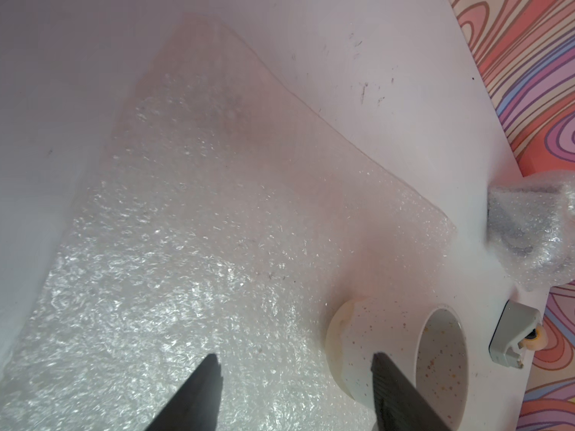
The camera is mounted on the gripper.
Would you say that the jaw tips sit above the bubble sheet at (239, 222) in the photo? No.
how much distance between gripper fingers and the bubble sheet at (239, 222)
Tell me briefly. About 0.125 m.
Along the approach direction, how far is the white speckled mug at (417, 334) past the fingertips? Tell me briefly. 0.065 m.
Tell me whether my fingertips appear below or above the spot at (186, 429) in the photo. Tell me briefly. The fingertips appear above the spot at (186, 429) in the photo.
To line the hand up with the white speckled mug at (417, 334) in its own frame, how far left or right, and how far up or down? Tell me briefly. It's 0.086 m right and 0.057 m down.
